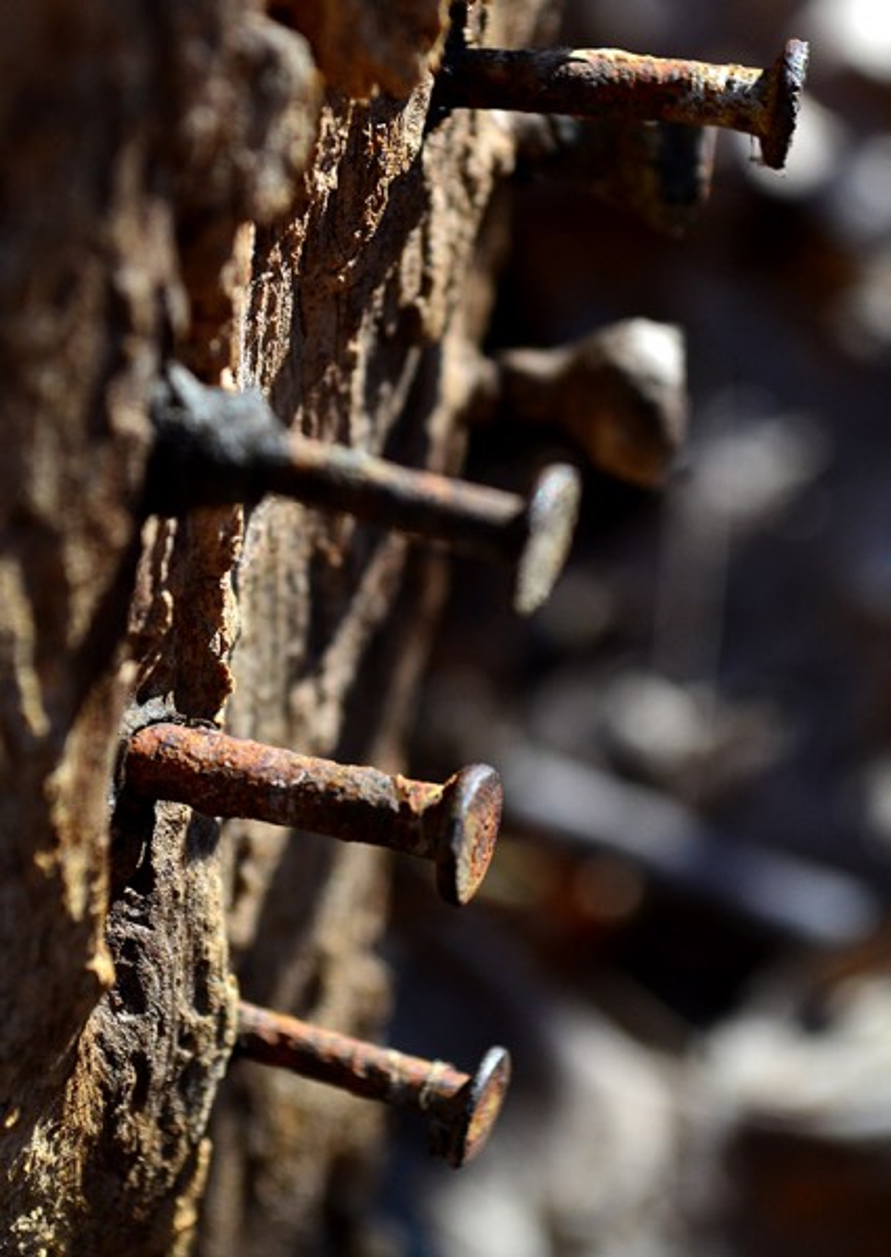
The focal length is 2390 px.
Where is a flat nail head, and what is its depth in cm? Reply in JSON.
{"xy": [546, 535], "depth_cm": 14.8}
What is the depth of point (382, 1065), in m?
0.169
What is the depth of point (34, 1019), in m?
0.147
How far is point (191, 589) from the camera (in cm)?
15.4
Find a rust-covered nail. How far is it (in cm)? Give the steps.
Location: (351, 482)
Edge pixels: (158, 432), (569, 541)
Apparent size = sqrt((569 - 158)^2 + (541 - 432)^2) = 425 px
Actual size: about 2.5 cm
Depth = focal length * actual size / apparent size = 2390 * 2.5 / 425 = 14.1 cm
